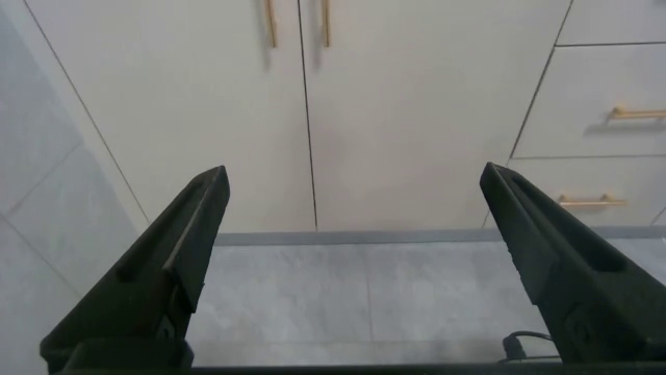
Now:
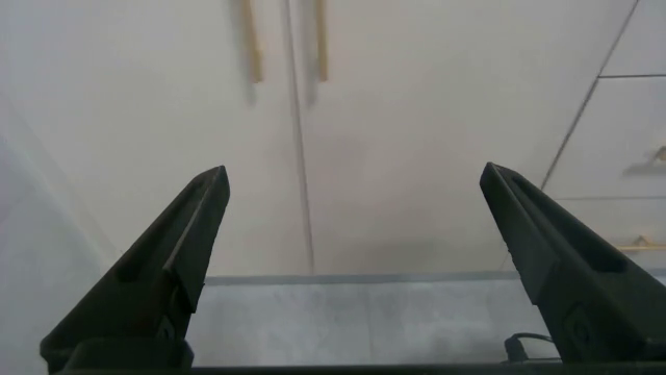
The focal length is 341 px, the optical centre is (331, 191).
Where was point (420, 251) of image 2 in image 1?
[412, 209]
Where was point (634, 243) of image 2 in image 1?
[599, 199]
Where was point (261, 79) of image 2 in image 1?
[276, 46]
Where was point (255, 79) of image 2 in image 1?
[271, 45]
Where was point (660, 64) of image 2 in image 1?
[603, 35]
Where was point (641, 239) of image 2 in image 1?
[605, 196]
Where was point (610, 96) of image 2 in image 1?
[566, 63]
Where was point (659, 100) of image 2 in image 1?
[606, 67]
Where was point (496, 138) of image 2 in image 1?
[473, 100]
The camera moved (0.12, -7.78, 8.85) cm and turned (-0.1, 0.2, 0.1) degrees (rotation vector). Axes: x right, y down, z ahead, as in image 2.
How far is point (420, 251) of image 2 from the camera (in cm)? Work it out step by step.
Match in image 1: (412, 209)
Lens distortion: small
With the camera's turn undone = (412, 209) rotated by (0.1, -0.2, -0.1) degrees = (411, 208)
Shift in y = 208 - 251 = -43 px
Pixels from centre = 208 - 191 = 17 px
Depth = (focal length * move down - pixels from centre * move ahead) / shift = (341 * (-7.78) - 17 * 8.85) / (-43) = (-2652.98 - 150.45) / (-43) = -2803.43 / (-43) = 65.2 cm
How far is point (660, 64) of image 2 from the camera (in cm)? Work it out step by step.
Match in image 1: (603, 35)
Lens distortion: small
With the camera's turn undone = (603, 35) rotated by (0.1, -0.2, -0.1) degrees = (601, 34)
Shift in x = 601 - 660 = -59 px
Pixels from centre = 601 - 331 = 270 px
Depth = (focal length * move right - pixels from centre * move ahead) / shift = (341 * 0.12 - 270 * 8.85) / (-59) = (40.92 - 2389.5) / (-59) = -2348.58 / (-59) = 39.8 cm
